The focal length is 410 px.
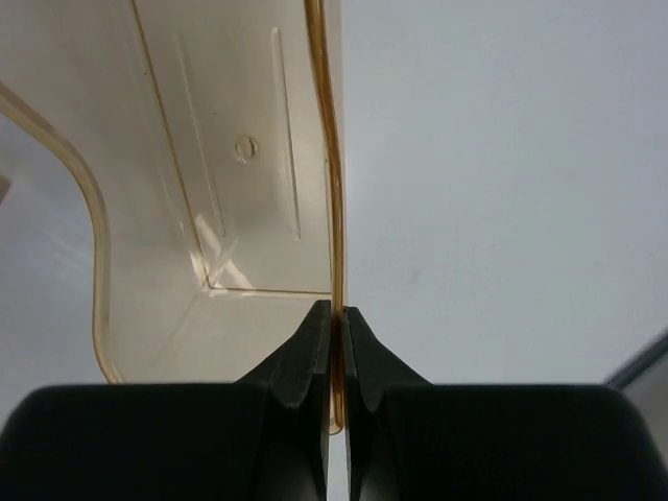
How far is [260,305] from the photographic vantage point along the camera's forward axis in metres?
0.25

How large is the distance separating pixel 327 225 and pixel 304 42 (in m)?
0.09

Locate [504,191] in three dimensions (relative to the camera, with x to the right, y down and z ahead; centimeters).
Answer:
(10.8, -4.3, 27.1)

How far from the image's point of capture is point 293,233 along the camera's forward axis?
22.7 centimetres

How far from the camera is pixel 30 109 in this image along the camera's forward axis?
168mm

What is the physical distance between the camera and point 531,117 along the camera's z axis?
250mm

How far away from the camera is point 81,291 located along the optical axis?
8.33 inches

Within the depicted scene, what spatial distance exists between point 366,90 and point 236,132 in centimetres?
7.0

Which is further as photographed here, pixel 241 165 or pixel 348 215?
pixel 348 215

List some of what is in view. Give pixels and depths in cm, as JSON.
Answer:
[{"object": "tray", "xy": [209, 209], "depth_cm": 21.1}]

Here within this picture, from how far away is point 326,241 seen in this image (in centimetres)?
23.6

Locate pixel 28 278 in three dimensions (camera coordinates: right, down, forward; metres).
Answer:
(-0.154, 0.011, 0.200)

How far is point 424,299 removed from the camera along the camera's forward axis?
11.62 inches

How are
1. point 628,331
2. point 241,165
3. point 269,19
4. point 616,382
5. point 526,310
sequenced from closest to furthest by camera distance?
point 269,19
point 241,165
point 526,310
point 628,331
point 616,382

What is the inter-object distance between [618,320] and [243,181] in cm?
38.6

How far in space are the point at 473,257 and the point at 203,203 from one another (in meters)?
0.19

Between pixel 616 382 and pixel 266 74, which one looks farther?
pixel 616 382

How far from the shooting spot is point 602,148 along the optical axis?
283mm
